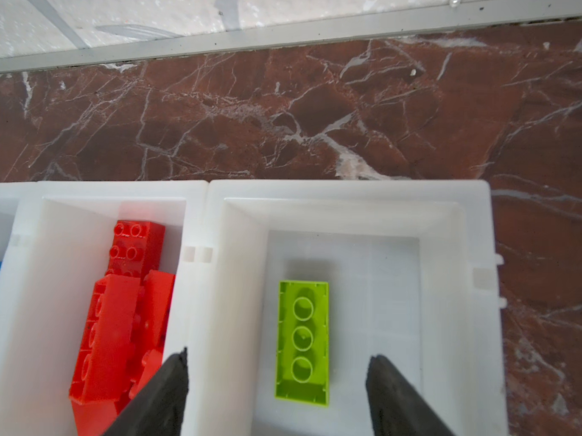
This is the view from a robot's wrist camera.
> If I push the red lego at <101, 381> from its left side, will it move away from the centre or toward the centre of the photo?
toward the centre
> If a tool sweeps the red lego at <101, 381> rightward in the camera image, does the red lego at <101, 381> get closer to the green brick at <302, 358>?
yes
